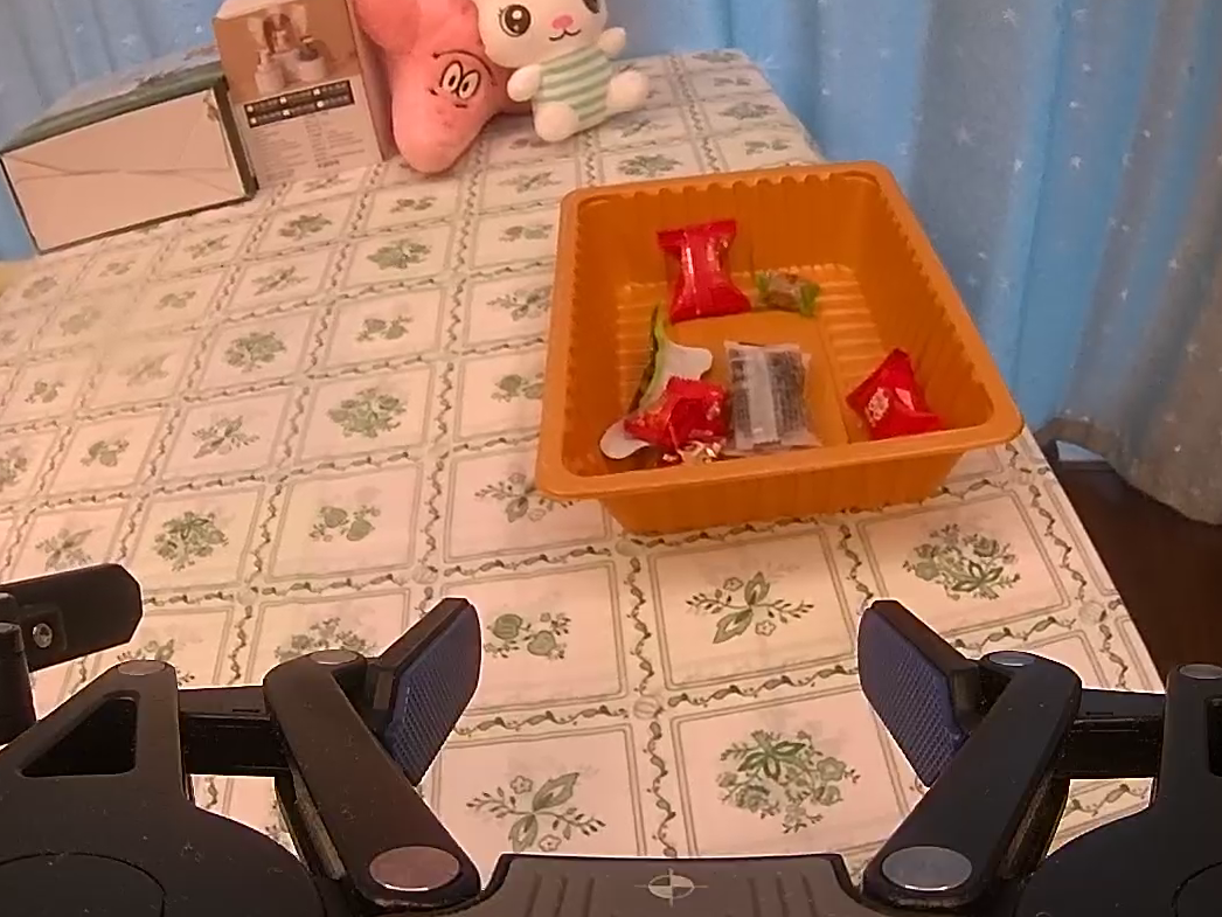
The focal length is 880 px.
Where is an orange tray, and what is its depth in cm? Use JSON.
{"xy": [837, 223], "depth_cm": 57.5}
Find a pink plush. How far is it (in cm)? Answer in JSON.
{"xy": [422, 23], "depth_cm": 74.0}
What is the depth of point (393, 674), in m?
0.095
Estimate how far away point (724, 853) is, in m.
0.306
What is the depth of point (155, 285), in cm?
67.3
